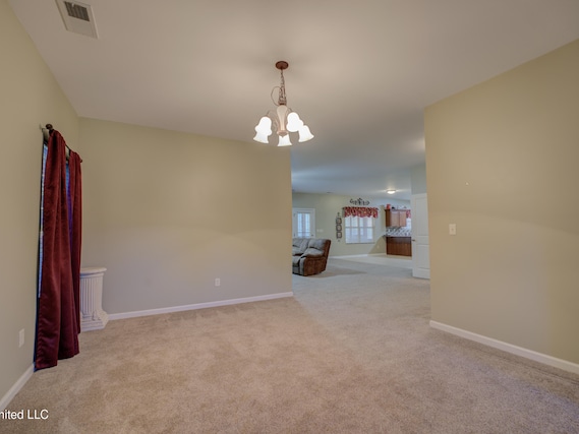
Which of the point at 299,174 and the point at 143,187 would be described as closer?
the point at 143,187

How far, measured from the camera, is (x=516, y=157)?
257cm

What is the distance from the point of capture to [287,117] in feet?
8.05

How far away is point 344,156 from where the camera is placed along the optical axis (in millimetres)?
5562

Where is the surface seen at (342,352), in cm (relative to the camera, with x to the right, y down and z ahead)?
(48, 124, 257)

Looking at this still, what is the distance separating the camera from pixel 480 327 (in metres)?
2.78

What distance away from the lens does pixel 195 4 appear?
182cm

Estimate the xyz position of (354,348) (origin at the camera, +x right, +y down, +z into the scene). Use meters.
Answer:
(0.61, 1.24, 2.65)

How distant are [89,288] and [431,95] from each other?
14.5 ft

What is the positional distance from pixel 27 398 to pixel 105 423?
0.71 m

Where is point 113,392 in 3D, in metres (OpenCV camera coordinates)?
(-1.24, 1.24, 1.94)

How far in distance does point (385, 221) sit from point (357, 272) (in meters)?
6.68

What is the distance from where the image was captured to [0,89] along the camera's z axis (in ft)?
5.59

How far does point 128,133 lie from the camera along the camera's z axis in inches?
149

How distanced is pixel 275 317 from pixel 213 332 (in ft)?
2.79

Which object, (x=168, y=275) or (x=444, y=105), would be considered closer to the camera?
(x=444, y=105)

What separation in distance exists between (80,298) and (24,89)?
2.23 m

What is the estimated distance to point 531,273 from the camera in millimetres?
2440

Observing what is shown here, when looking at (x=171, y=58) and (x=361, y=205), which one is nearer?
(x=171, y=58)

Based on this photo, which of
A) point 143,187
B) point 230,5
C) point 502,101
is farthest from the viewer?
point 143,187

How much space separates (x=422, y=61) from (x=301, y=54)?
108 cm

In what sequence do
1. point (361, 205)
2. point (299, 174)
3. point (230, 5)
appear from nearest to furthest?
point (230, 5)
point (299, 174)
point (361, 205)

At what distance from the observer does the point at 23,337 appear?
2.07m
